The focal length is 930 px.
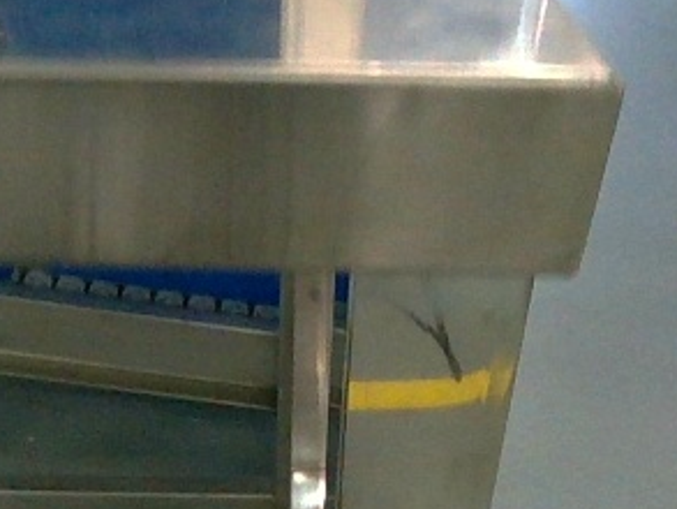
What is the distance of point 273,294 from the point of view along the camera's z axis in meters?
1.02

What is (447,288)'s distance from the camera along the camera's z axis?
0.21 meters

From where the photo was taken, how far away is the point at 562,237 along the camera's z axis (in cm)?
19.0

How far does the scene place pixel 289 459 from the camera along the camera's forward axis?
962 millimetres

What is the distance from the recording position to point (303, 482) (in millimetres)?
844

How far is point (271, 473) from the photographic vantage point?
1.17 meters

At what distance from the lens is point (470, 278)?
0.21 metres
